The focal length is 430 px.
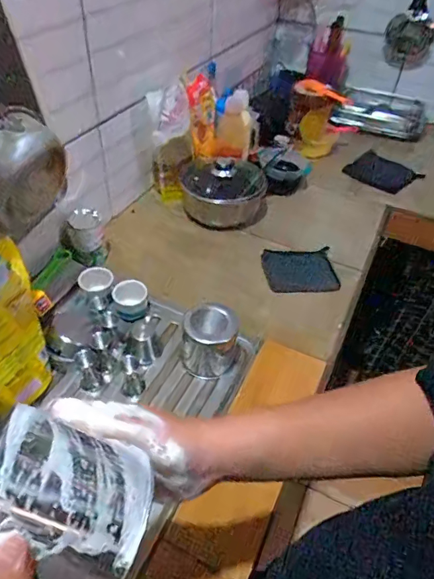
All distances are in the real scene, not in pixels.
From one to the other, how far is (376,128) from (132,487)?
1464 millimetres

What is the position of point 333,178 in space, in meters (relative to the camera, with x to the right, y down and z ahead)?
(0.336, -0.320, 1.269)

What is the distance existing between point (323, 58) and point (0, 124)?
1.247 meters

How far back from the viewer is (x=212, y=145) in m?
1.173

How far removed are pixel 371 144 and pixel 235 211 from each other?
0.622 metres

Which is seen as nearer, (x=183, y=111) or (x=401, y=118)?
(x=183, y=111)

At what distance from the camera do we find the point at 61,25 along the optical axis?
2.678 feet

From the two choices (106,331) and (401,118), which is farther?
(401,118)

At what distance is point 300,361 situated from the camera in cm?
78.3

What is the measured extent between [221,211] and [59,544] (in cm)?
88.1

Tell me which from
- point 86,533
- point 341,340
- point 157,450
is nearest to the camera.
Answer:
point 86,533

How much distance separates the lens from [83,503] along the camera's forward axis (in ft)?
0.757

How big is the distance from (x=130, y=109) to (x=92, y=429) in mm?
816

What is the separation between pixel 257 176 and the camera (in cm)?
113.1

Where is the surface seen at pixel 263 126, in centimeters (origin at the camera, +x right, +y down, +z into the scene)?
(13.0, -45.7, 123.6)

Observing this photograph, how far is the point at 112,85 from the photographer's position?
2.947 feet

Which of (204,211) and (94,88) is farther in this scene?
(204,211)

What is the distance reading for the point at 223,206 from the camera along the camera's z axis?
1.028 metres

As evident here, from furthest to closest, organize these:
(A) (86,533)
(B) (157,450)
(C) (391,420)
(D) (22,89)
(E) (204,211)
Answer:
(E) (204,211)
(D) (22,89)
(C) (391,420)
(B) (157,450)
(A) (86,533)

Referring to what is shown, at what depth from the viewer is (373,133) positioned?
1.417m

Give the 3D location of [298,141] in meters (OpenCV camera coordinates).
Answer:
(0.231, -0.423, 1.260)

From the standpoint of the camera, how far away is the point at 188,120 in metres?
1.075

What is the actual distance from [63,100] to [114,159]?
0.620ft
